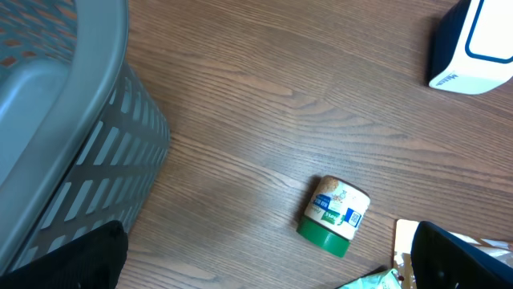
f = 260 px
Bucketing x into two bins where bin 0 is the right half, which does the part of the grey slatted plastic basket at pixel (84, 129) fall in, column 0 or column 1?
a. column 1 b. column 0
a
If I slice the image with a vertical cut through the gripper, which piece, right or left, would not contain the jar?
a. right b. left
b
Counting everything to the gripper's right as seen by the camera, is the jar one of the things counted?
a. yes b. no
a
